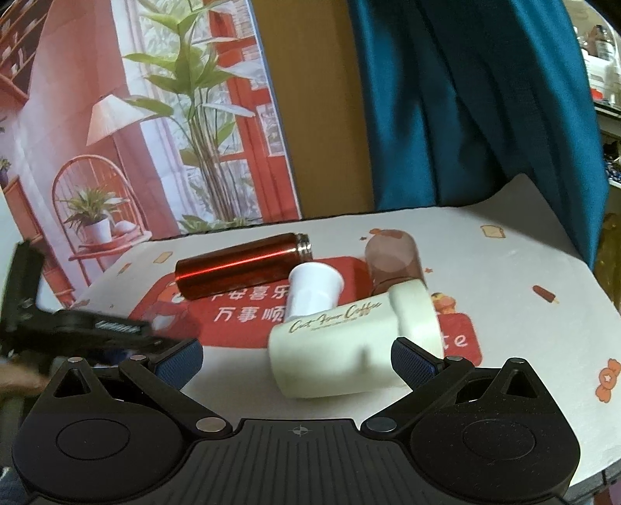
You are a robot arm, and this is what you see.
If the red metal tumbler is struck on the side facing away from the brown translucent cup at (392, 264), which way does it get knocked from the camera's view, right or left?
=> Right.
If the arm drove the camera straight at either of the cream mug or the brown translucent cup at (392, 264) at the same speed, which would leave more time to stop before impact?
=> The brown translucent cup.
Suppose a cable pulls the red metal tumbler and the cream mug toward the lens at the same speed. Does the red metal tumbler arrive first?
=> No.
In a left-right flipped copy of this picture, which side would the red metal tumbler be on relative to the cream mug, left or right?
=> Right.
